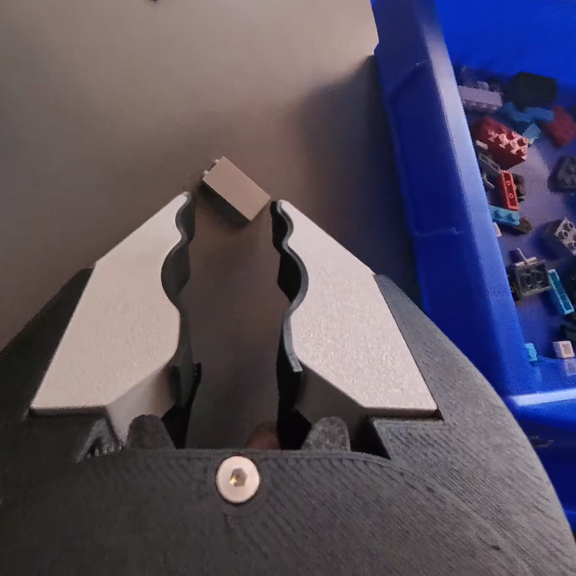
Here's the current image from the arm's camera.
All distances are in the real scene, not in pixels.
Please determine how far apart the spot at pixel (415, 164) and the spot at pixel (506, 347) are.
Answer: The real-world distance between the spot at pixel (415, 164) and the spot at pixel (506, 347) is approximately 8.0 centimeters.
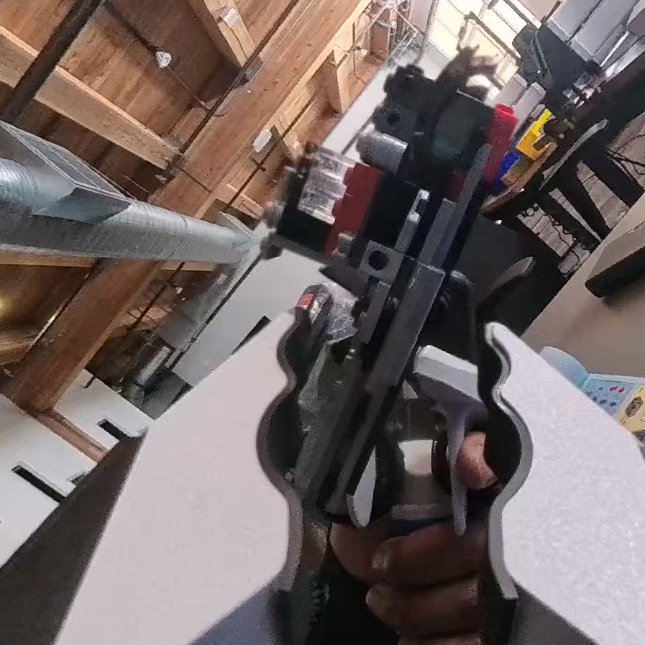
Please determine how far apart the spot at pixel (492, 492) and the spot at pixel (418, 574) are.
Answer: The real-world distance between the spot at pixel (492, 492) and the spot at pixel (418, 574) is approximately 4.5 centimeters.
